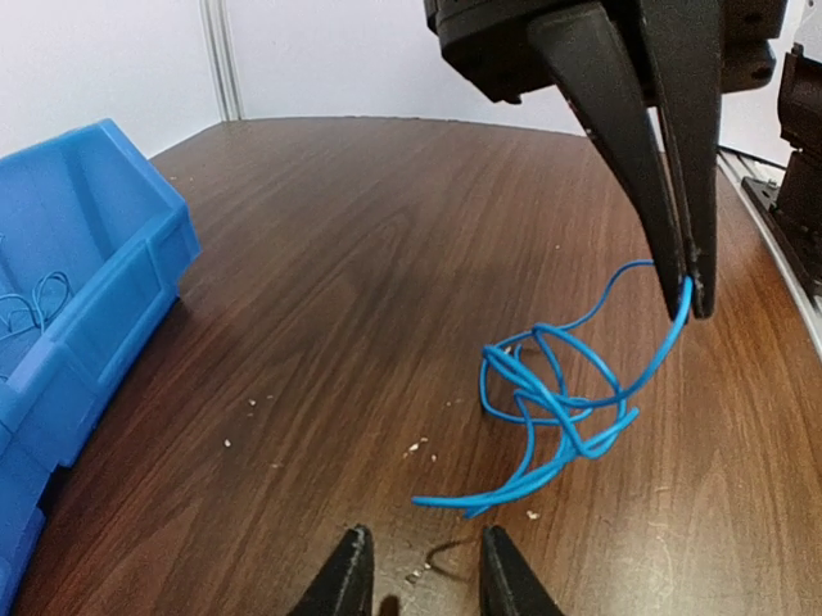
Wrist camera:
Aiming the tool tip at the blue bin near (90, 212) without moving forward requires 8 inches to the left and 2 inches up.
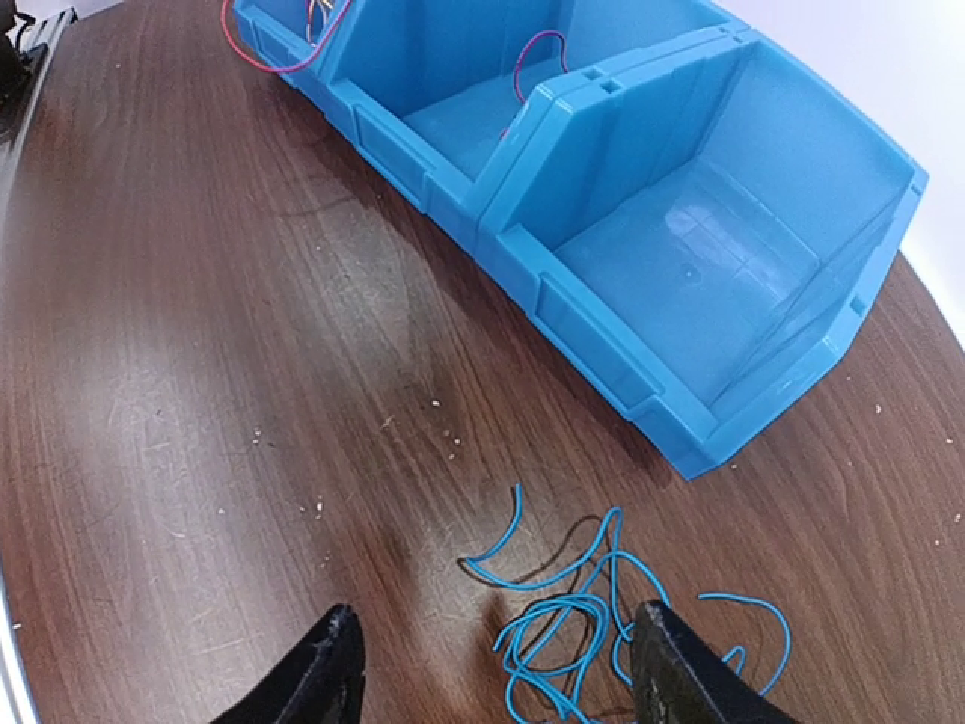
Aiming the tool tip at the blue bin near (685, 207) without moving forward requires 5 inches to the right and 2 inches up.
